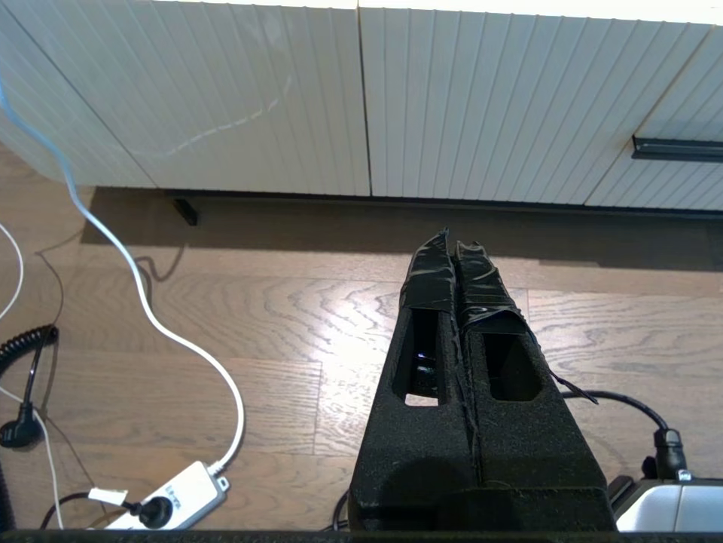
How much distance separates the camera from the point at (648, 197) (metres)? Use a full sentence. The range from the camera to the point at (648, 197) is 0.651 m.
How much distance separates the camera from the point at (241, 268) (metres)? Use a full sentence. The range from the camera to the point at (241, 268) is 0.818 m.
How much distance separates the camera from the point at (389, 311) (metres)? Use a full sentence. The range from the camera to the point at (389, 311) is 0.777 m.
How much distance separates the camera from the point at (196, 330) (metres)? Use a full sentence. The range from the camera to the point at (196, 330) is 0.784 m.
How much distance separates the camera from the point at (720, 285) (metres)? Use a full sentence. The range from the camera to the point at (720, 285) is 0.750 m.
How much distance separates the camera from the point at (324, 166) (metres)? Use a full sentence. The range from the camera to the point at (324, 166) is 0.648 m.
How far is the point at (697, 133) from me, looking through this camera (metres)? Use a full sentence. The distance between the lens and the point at (697, 133) is 0.518 m.
